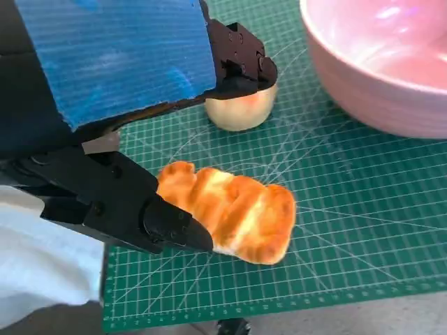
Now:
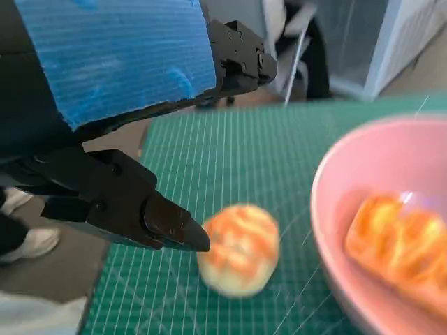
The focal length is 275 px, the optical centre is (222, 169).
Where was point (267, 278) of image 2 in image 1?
[269, 106]
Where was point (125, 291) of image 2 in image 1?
[144, 145]
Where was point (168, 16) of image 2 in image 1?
on the gripper
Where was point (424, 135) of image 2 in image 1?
out of view
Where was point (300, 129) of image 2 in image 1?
out of view
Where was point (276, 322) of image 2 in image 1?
[280, 141]
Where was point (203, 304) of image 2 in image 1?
[215, 141]
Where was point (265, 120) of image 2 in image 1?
out of view
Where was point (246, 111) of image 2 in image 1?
out of view
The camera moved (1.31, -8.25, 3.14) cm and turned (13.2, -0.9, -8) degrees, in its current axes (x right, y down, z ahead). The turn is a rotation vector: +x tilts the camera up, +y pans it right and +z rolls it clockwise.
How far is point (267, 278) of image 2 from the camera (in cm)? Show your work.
In image 1: (269, 106)
Lens distortion: small
Without the rotation = (269, 106) rotated by (-13.2, 0.9, 8) degrees = (276, 177)
Shift in y = 177 − 278 = -101 px
Pixels from centre = 177 − 169 = 8 px
Depth = (focal length × move down − pixels from centre × move ahead) ÷ shift = (275 × (-8.25) − 8 × 3.14) ÷ (-101) = (-2268.75 − 25.12) ÷ (-101) = -2293.87 ÷ (-101) = 22.7 cm
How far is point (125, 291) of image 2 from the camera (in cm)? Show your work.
In image 1: (144, 145)
Lens distortion: small
Without the rotation = (144, 145) rotated by (-13.2, 0.9, 8) degrees = (148, 198)
Shift in y = 198 − 291 = -93 px
Pixels from centre = 198 − 169 = 29 px
Depth = (focal length × move down − pixels from centre × move ahead) ÷ shift = (275 × (-8.25) − 29 × 3.14) ÷ (-93) = (-2268.75 − 91.06) ÷ (-93) = -2359.81 ÷ (-93) = 25.4 cm
